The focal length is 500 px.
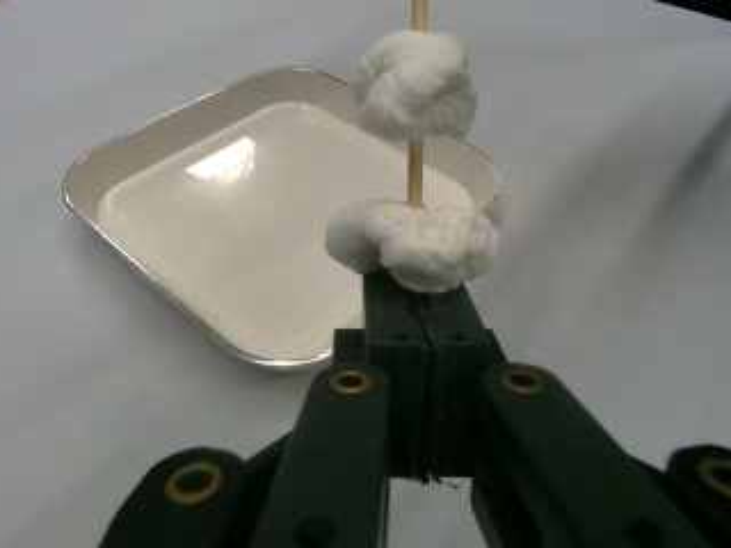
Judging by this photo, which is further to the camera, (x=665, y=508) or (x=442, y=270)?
(x=442, y=270)

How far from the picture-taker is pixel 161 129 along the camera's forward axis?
23.5cm

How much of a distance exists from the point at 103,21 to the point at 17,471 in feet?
1.015

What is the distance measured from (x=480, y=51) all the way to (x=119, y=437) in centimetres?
32.4

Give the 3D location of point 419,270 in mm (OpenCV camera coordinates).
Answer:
(10, -1, 92)

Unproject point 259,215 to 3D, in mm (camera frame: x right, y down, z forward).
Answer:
(-48, -26, 221)

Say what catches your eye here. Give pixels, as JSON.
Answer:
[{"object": "thin wooden skewer", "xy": [416, 172]}]

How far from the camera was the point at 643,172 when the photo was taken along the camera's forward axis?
267mm

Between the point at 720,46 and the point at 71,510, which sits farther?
the point at 720,46

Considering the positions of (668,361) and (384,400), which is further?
(668,361)

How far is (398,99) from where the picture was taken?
94mm

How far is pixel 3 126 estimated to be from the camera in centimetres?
25.4

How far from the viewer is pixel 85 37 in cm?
32.0

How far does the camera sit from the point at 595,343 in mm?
193

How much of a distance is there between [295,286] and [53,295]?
0.306 feet

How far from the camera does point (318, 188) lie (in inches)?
9.31

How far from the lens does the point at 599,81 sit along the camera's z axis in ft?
1.082

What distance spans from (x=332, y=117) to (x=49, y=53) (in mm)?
189
